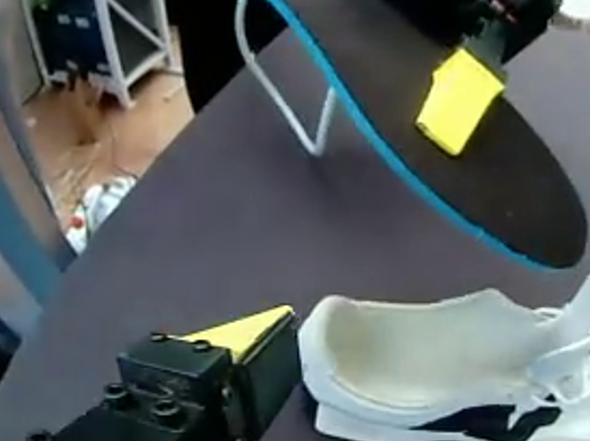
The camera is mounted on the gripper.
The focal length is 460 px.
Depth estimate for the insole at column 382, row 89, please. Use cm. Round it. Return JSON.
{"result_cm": 17}
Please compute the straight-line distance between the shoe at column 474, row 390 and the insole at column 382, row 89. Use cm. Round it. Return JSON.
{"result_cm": 17}
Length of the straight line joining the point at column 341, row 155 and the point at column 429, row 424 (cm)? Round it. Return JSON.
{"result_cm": 35}
